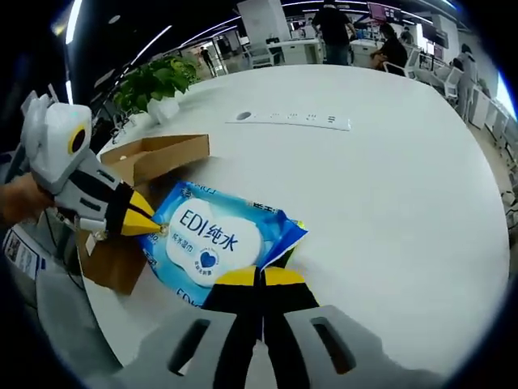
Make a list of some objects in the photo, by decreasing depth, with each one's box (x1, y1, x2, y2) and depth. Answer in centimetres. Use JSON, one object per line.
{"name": "office chair", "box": [244, 44, 275, 69], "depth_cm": 239.2}
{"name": "white desk", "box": [267, 38, 322, 65], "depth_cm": 199.7}
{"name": "green potted plant", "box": [113, 57, 199, 123], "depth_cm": 45.9}
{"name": "white power strip", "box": [226, 111, 352, 131], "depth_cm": 31.3}

